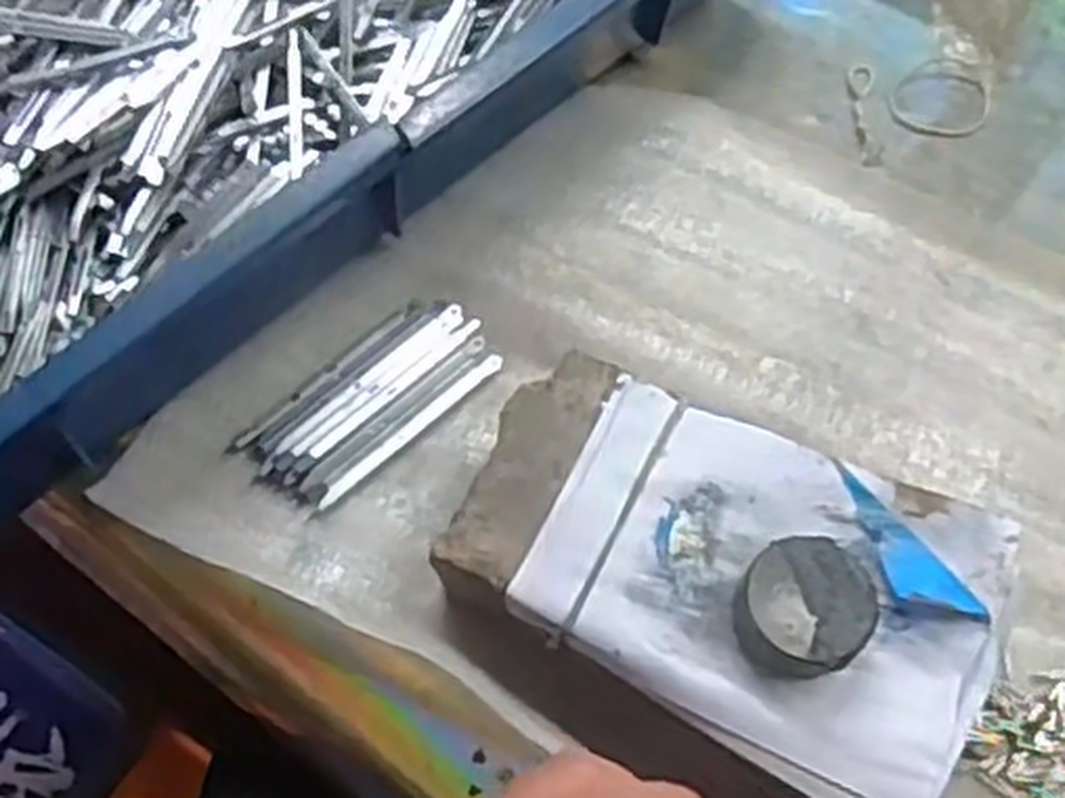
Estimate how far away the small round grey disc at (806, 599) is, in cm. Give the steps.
Endpoints: (730, 608), (883, 608)
Physical size ~ 4.6 cm
Apparent size = 883 - 730 = 153 px
Focal length ~ 1180 px
Depth = focal length * physical size / apparent size = 1180 * 4.6 / 153 = 35.5 cm
